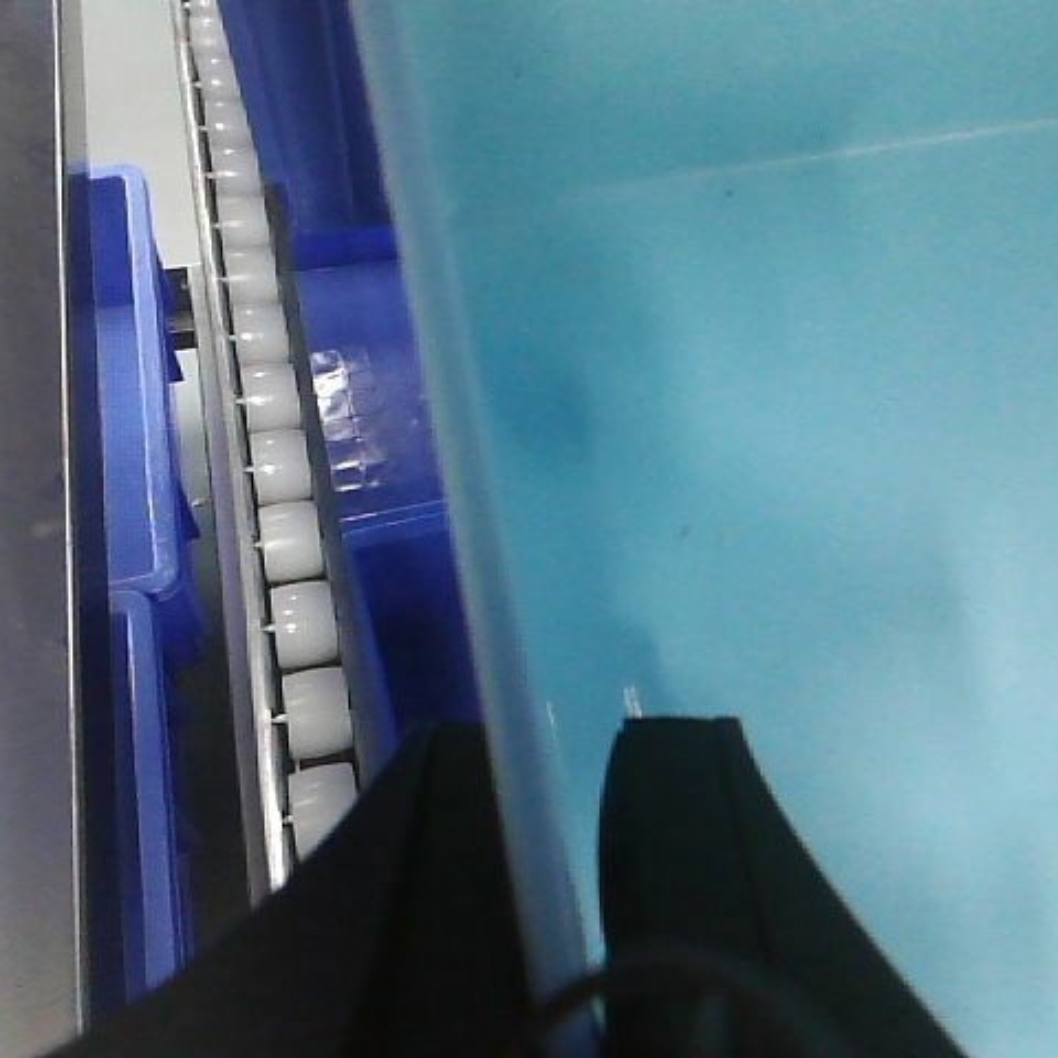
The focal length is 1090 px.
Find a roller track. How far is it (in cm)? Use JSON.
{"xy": [276, 532], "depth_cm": 43.7}
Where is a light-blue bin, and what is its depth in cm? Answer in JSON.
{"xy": [869, 441], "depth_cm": 21.0}
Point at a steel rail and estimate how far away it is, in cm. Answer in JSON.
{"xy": [9, 554], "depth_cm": 36.1}
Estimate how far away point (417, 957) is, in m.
0.077
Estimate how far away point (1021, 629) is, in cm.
20.7
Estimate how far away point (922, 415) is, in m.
0.210
